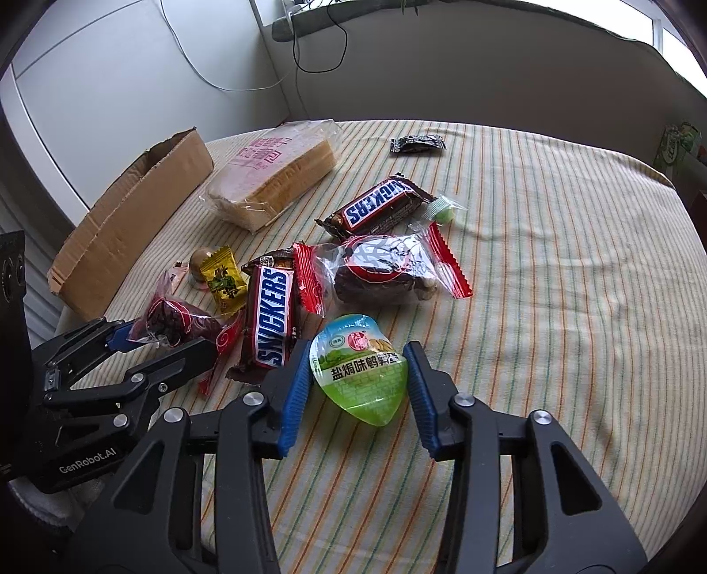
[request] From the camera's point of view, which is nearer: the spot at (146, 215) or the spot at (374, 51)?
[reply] spot at (146, 215)
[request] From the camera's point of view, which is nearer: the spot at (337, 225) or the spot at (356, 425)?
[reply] spot at (356, 425)
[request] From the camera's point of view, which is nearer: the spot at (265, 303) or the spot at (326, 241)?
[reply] spot at (265, 303)
